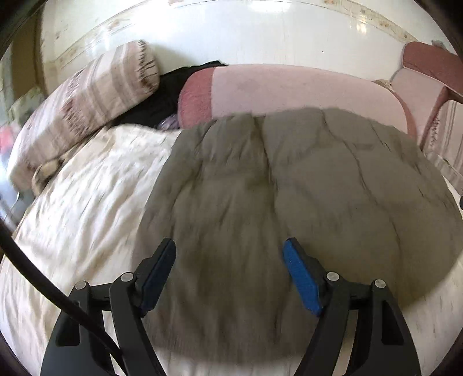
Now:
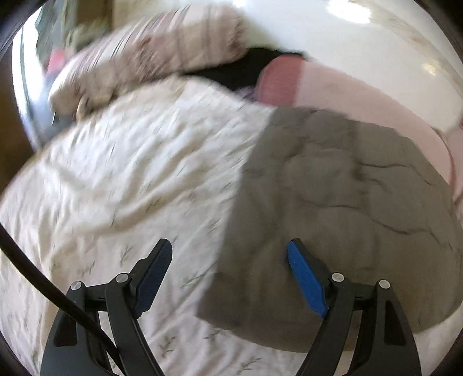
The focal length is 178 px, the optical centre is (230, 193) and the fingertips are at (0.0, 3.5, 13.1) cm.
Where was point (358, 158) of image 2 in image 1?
[266, 159]
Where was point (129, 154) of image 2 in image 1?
[79, 217]
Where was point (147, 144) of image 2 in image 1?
[90, 204]
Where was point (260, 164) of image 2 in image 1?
[157, 204]
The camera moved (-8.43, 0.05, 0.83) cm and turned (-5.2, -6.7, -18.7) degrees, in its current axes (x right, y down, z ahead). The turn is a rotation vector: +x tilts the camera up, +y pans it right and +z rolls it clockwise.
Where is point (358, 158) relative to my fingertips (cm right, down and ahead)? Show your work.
Same point in image 1: (266, 159)
Lens distortion: too large to triangulate
Depth by eye ~ 17.8 cm
Right of the camera ~ 16.1 cm
Down from the camera ~ -4.4 cm
From the fingertips = (right, down, depth) - fingertips = (16.1, -4.4, 17.8) - (0.0, 3.5, 13.1) = (16.1, -7.9, 4.7) cm
If I closed now, would that point be between the fingertips? no
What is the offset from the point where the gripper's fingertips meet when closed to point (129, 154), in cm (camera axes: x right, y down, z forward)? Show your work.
Same point in image 1: (79, 217)
Lens distortion: too large to triangulate
Depth by eye ~ 28.3 cm
Right of the camera ~ -18.4 cm
Down from the camera ~ -7.1 cm
From the fingertips = (right, down, depth) - fingertips = (-18.4, -7.1, 28.3) - (0.0, 3.5, 13.1) = (-18.4, -10.6, 15.2) cm
If I closed now, would that point be between the fingertips? no
